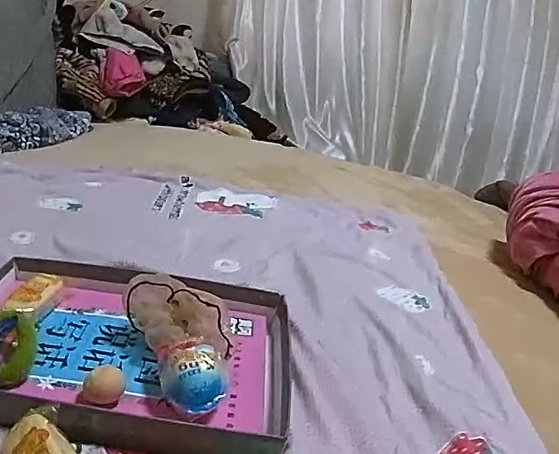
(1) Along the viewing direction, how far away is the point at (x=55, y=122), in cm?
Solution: 136.6 centimeters from the camera.
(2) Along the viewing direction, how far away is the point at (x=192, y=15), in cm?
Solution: 261.1 centimeters from the camera.
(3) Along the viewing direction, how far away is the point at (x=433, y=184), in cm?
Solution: 168.3 centimeters from the camera.
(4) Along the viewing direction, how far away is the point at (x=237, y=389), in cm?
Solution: 41.6 centimeters from the camera.
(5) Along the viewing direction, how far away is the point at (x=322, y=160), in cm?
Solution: 160.9 centimeters from the camera.
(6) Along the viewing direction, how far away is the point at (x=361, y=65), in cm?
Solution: 259.2 centimeters from the camera.
